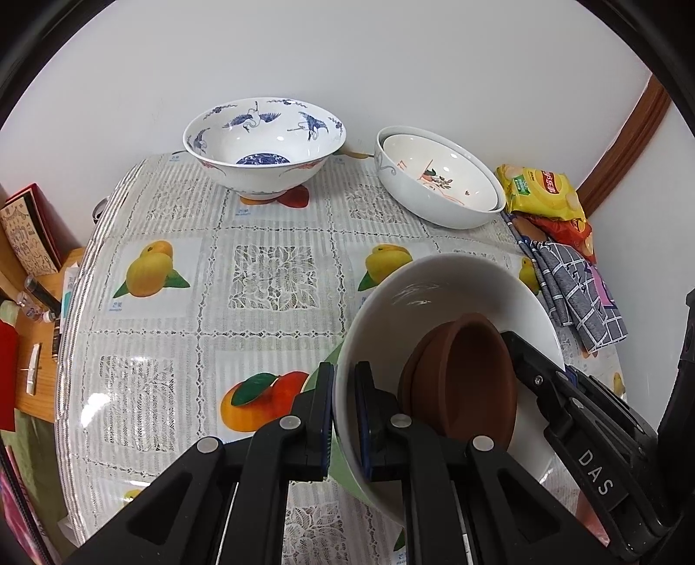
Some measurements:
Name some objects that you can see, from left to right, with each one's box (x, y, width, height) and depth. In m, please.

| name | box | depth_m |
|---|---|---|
| white floral bowl | [183, 97, 163, 103] | 0.299 |
| brown clay bowl | [398, 313, 119, 136] | 0.124 |
| yellow chip bag | [496, 164, 90, 58] | 0.350 |

